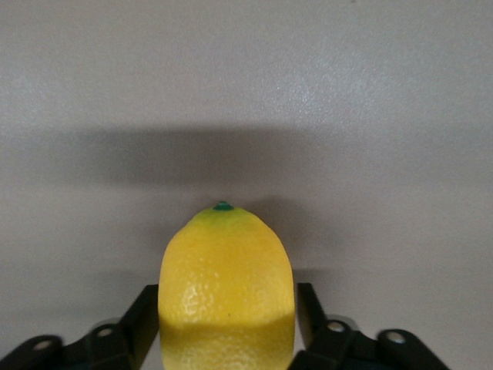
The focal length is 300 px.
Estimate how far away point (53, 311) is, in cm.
17.4
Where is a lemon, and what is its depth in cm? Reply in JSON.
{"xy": [226, 297], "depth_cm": 11.0}
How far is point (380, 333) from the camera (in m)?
0.106
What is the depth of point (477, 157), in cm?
14.8
